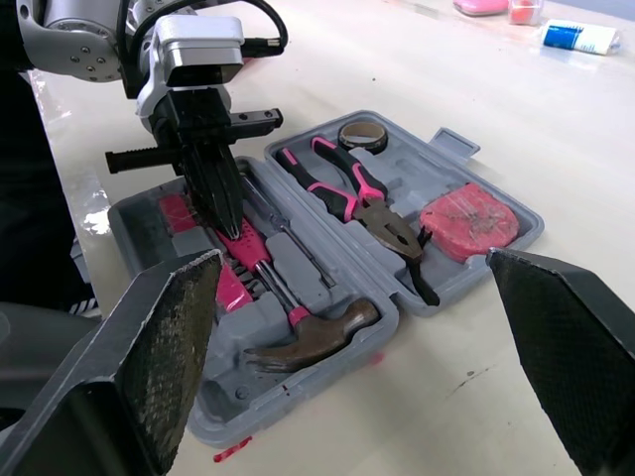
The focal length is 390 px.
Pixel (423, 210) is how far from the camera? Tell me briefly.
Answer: Close to 11 inches.
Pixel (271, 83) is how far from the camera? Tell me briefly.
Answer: Close to 19 inches.
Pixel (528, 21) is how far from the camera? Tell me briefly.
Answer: Close to 23 inches.
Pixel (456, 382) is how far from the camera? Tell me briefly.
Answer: Close to 8 inches.
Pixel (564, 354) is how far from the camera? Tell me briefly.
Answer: Close to 3 inches.
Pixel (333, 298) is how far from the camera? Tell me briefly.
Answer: Close to 9 inches.
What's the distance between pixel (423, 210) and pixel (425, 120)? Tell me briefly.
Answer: roughly 7 inches
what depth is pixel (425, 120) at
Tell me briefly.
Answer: Depth: 16 inches.
